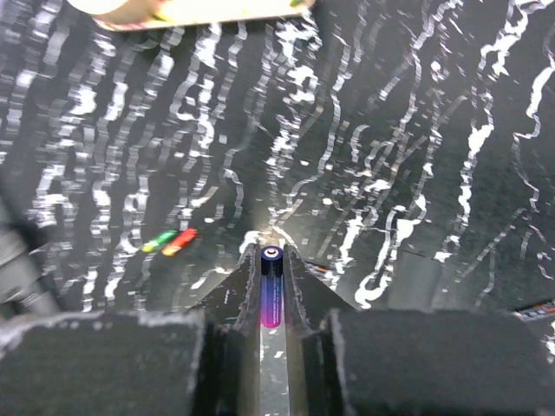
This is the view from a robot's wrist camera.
Prompt: Q: distance between the spot at (458, 166) and the spot at (513, 260)?
1: 0.065 meters 2: 0.097 meters
Response: 2

Prompt: whether the spot at (458, 166) is farther from the viewer than the spot at (212, 257)
1: No 2: Yes
Response: 1

Prompt: Range to the spot at (182, 238)?
1: 0.055 meters 2: 0.203 meters 3: 0.106 meters 4: 0.388 meters
Response: 4

Prompt: Compute the depth of the spot at (61, 228) in camera coordinates.
1: 0.114 meters 2: 0.226 meters 3: 0.450 meters 4: 0.057 meters
Response: 3

Prompt: What is the distance between the camera and the spot at (513, 260)?
1: 0.300 meters 2: 0.090 meters 3: 0.165 meters
Response: 1

Prompt: Say the depth of the spot at (68, 295).
1: 0.434 meters 2: 0.257 meters
Response: 1

Prompt: Give the depth of the spot at (88, 247) relative to the camera.
1: 0.202 meters 2: 0.433 meters
Response: 2

